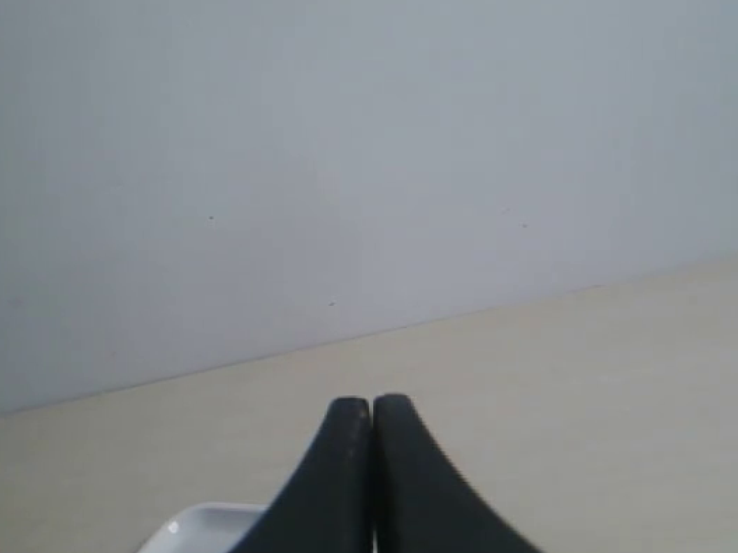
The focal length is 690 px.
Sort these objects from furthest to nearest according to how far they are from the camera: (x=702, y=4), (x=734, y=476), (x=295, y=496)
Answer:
(x=702, y=4), (x=734, y=476), (x=295, y=496)

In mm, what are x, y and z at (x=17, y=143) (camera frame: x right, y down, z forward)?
(-323, -123, 632)

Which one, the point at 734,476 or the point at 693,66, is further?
the point at 693,66

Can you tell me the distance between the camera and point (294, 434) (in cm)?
59.2

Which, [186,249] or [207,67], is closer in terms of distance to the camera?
[207,67]

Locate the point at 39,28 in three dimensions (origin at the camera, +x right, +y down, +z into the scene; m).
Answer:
(-0.283, -0.214, 0.590)

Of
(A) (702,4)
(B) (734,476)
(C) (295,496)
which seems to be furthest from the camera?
(A) (702,4)

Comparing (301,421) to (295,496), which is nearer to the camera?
(295,496)

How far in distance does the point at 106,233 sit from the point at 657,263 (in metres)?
0.547

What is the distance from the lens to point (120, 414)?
0.704 meters

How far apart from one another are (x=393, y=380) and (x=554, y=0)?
0.362 metres

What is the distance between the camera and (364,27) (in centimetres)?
59.5

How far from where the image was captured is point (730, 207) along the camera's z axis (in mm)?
674

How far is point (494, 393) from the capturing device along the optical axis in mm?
581

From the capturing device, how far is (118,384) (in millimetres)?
747

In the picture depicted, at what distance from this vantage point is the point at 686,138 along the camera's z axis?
25.35 inches

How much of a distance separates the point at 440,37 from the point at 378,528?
0.558 m

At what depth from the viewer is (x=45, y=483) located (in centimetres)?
61.4

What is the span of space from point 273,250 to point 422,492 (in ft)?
1.996

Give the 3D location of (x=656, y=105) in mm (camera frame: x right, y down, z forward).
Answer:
(261, -156, 630)

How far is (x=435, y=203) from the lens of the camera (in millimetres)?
665

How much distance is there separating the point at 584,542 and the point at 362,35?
0.431 metres

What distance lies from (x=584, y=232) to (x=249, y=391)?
1.204 feet
